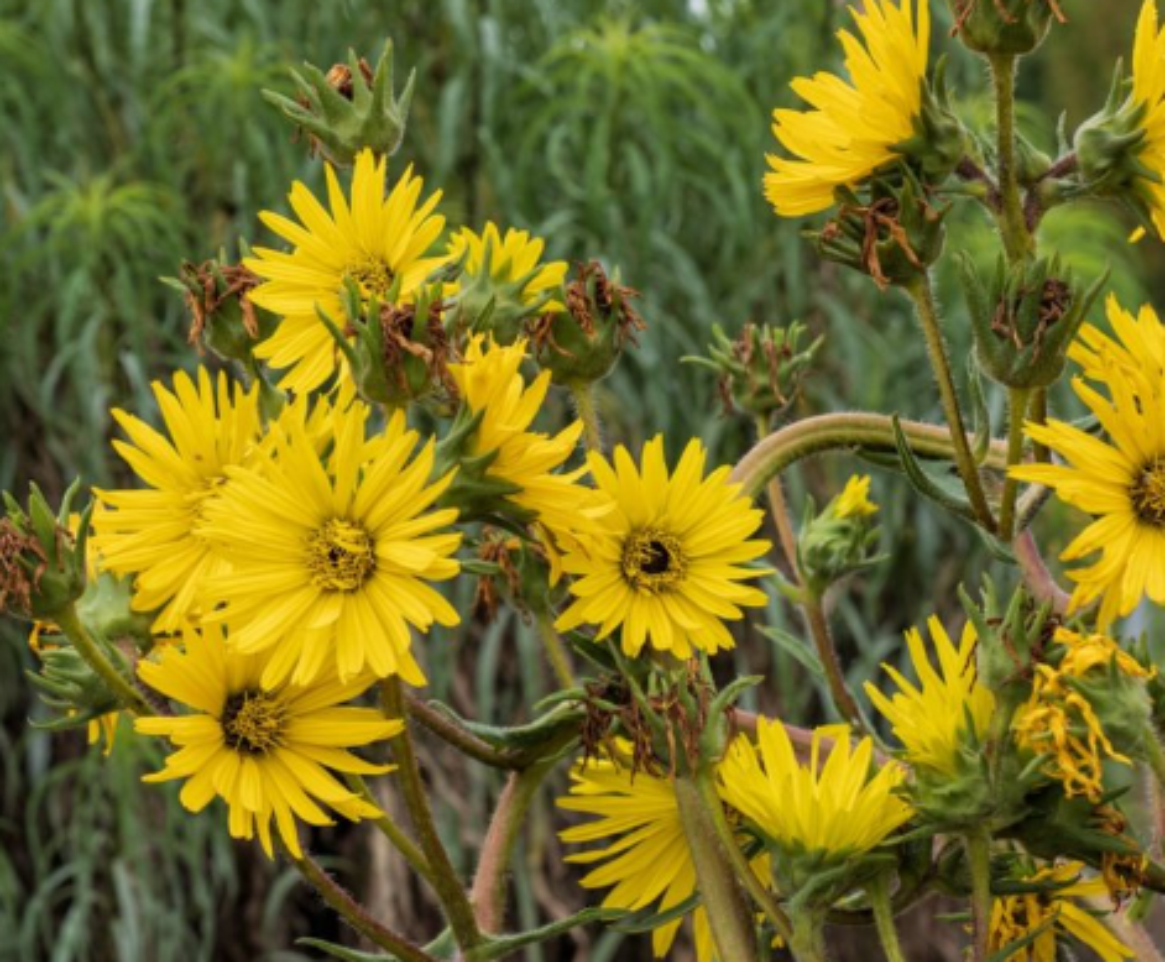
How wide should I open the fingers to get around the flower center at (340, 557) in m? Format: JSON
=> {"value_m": 0.021}
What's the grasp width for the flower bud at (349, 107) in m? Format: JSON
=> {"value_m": 0.046}
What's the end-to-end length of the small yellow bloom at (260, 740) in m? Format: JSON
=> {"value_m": 0.081}
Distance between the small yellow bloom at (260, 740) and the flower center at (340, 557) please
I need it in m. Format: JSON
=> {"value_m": 0.059}
